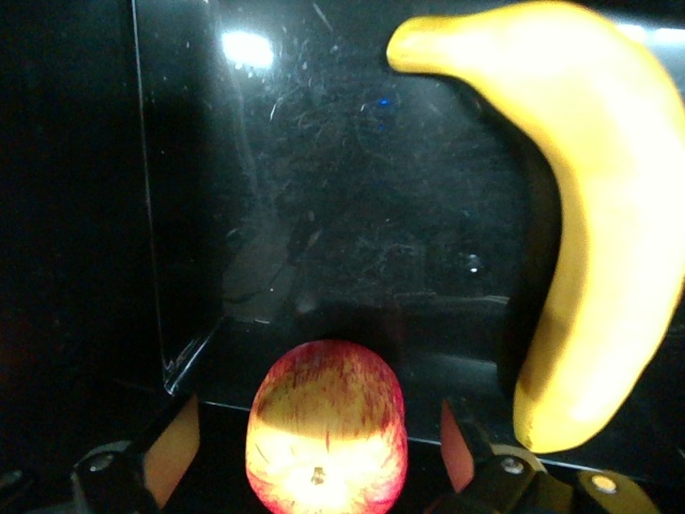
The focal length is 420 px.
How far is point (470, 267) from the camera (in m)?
0.183
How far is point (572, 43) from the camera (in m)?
0.119
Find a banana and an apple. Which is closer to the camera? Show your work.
Banana: at (589, 93), depth ≈ 12.1 cm
Apple: at (326, 433), depth ≈ 14.9 cm
Comparison: 12.1 < 14.9
Closer to the camera: banana
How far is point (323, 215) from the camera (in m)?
0.182
